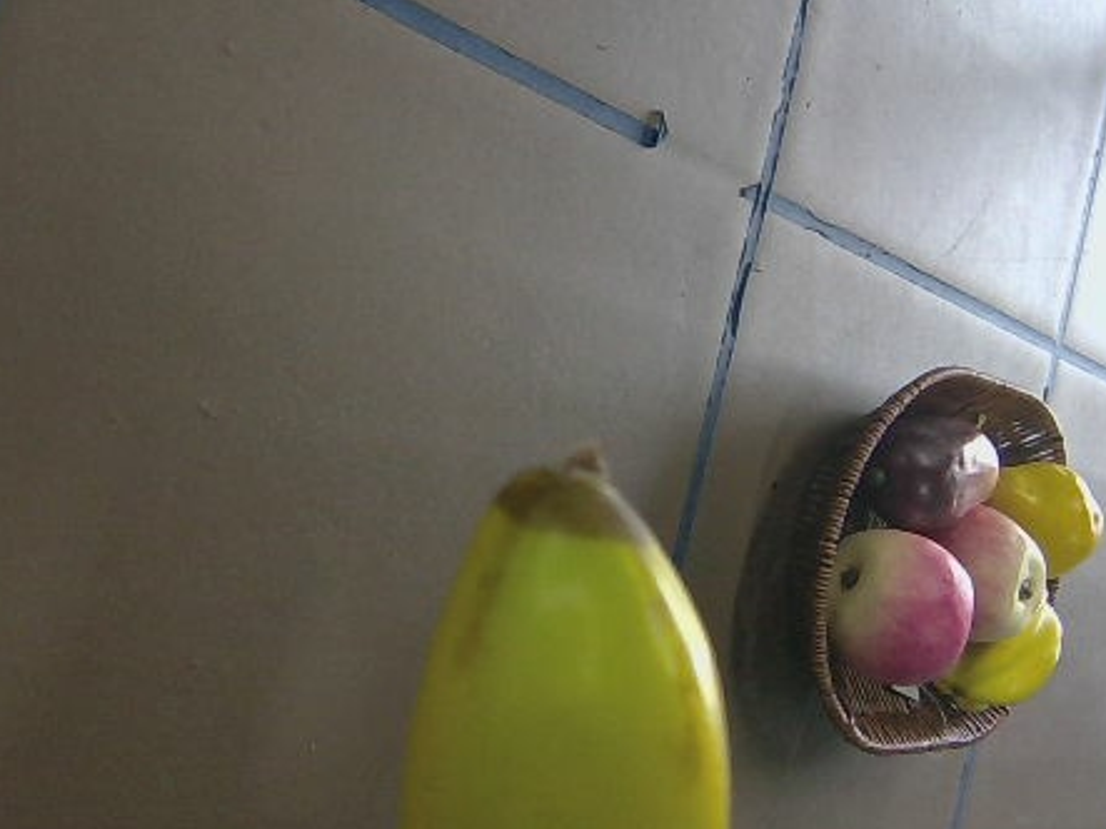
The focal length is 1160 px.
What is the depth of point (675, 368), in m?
0.573
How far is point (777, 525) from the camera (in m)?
0.646
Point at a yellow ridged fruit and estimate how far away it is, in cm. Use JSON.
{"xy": [565, 792], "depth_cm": 14.0}
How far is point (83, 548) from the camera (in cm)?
38.2
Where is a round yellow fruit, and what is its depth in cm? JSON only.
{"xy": [1042, 498], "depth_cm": 73.1}
